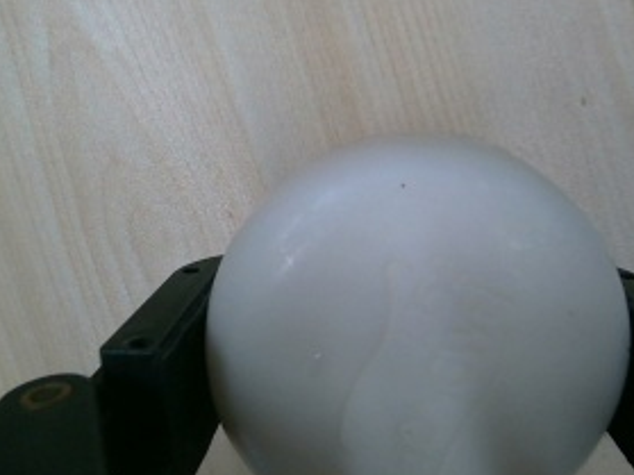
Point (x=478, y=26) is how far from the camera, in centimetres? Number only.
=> 12.1
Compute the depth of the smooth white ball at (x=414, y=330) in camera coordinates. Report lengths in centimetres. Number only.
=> 6.4
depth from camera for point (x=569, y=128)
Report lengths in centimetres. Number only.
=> 12.1
